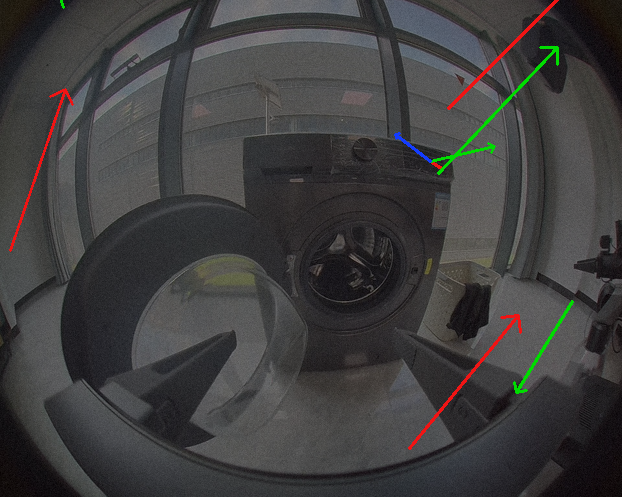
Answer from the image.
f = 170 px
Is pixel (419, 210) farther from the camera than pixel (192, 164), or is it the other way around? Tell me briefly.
Pixel (192, 164), by depth.
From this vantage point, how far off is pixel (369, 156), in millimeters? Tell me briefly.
About 358 millimeters from the camera.
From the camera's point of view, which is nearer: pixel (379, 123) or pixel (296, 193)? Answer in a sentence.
Pixel (296, 193) is the nearer one.
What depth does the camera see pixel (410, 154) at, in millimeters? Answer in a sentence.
It's 362 millimeters away.
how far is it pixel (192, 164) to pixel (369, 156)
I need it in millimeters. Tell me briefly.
approx 1150 millimeters
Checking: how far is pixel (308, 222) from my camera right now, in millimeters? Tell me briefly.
About 417 millimeters.
